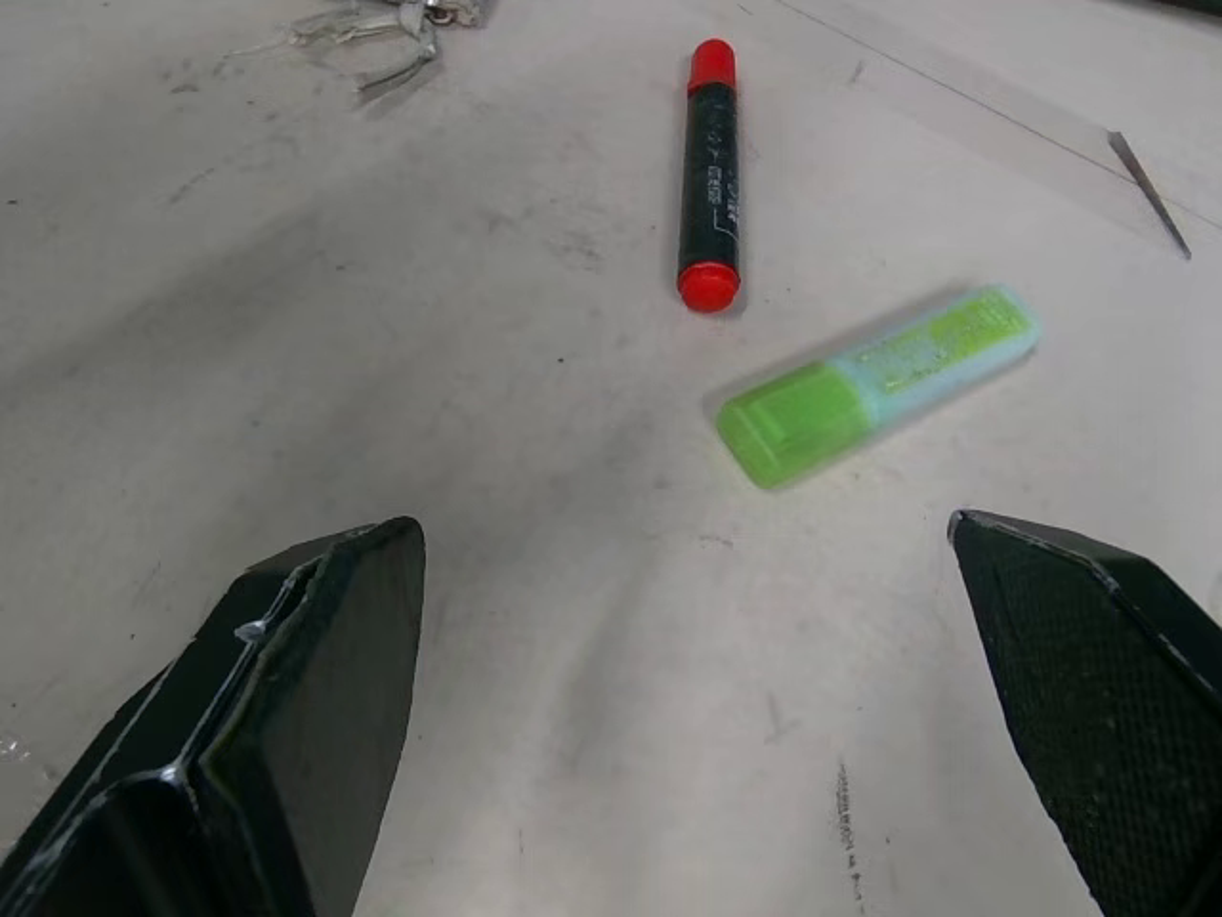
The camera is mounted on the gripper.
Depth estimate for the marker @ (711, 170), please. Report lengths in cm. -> The z-distance from the camera to the marker @ (711, 170) is 23.5 centimeters.
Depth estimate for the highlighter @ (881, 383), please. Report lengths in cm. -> The z-distance from the camera to the highlighter @ (881, 383) is 20.5 centimeters.
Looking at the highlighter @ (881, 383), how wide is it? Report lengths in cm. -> The width of the highlighter @ (881, 383) is 2.7 centimeters.
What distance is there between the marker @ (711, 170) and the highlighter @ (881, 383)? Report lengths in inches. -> The straight-line distance between the marker @ (711, 170) and the highlighter @ (881, 383) is 3.4 inches.
